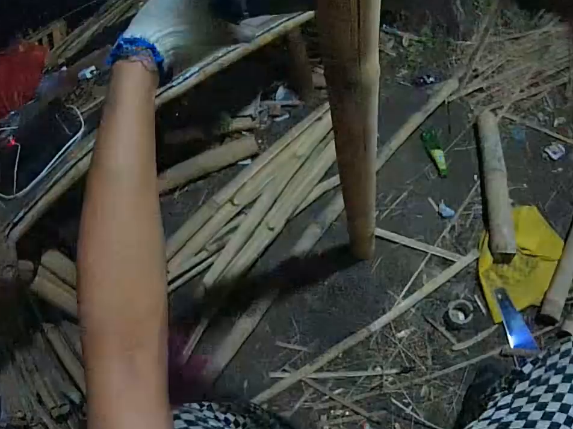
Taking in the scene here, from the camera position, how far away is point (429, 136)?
50.95 inches

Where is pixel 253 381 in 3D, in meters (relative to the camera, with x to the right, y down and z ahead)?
(-0.114, 0.498, 1.038)

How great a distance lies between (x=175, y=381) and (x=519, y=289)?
3.754 feet

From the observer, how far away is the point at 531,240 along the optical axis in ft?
3.403

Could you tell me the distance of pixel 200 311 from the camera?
1124 millimetres

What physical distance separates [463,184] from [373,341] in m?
0.640

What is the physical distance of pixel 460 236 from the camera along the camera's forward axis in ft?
3.618

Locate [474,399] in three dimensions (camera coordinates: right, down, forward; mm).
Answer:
(511, 519, 844)

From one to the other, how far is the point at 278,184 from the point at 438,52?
1008 mm

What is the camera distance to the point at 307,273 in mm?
1128

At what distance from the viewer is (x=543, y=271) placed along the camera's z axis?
3.185 feet

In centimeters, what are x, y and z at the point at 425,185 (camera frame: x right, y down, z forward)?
(47.3, -10.5, 120.8)

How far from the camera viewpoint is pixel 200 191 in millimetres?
1440

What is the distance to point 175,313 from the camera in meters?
1.161

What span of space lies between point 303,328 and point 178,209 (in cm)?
69.5

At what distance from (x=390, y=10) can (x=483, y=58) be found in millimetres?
574

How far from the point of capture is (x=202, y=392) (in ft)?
3.433

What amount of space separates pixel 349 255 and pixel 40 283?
39.66 inches
